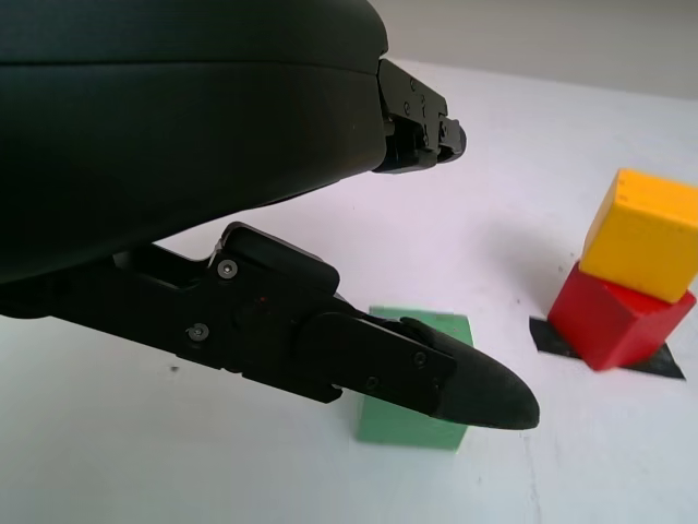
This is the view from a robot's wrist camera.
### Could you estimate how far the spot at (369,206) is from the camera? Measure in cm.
35.6 cm.

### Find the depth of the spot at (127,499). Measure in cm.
It's about 17.9 cm away.

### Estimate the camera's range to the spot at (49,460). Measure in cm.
The depth is 18.8 cm.

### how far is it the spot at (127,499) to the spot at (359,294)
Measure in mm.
162 mm or so.

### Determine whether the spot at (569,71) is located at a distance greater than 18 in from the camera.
yes

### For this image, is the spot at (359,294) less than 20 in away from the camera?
yes

